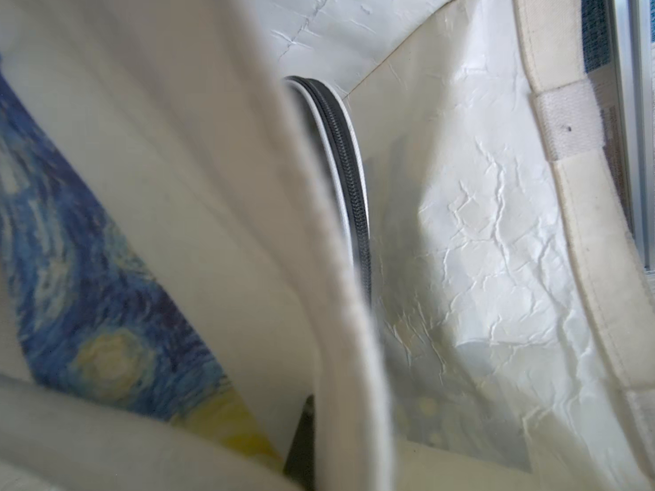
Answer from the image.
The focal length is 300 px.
What distance is there between the spot at pixel (571, 215) and the spot at pixel (488, 168)? Use centimetres.
approx. 5.3 centimeters
is the spot at pixel (511, 262) nearer to camera compared to the spot at pixel (614, 257)
(yes/no)
no
Is the spot at pixel (552, 108) more than 7 centimeters from where the picture was taken? (yes/no)
yes
Checking: how far is the spot at pixel (651, 198) from the spot at pixel (614, 257)? Use centimetres.
approx. 59.0 centimeters
At what distance from the camera does the spot at pixel (571, 215) appear? Use centimetres.
approx. 17.4 centimeters
